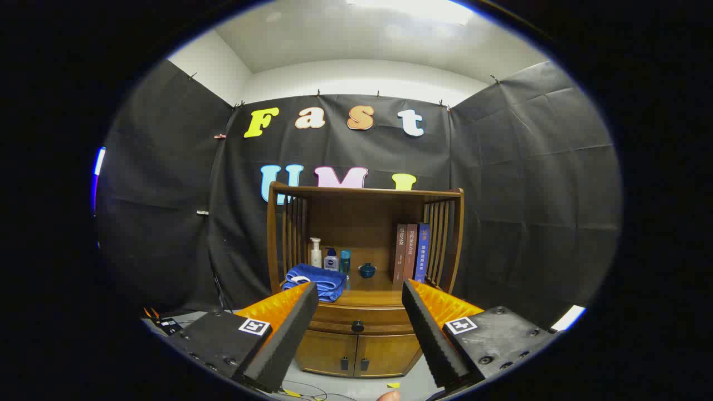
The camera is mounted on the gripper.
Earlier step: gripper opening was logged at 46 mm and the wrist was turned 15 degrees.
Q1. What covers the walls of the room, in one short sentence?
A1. The walls are mostly covered with black sheeting.

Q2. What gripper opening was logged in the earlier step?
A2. 46 mm

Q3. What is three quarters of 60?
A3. It is 45.

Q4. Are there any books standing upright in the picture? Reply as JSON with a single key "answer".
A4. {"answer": "yes"}

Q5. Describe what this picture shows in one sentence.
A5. A two-jawed gripper with orange parts points at a wooden cabinet holding bottles, a blue cloth and some books, with colourful letters on the dark wall behind it.

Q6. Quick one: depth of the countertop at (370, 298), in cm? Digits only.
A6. 52.1

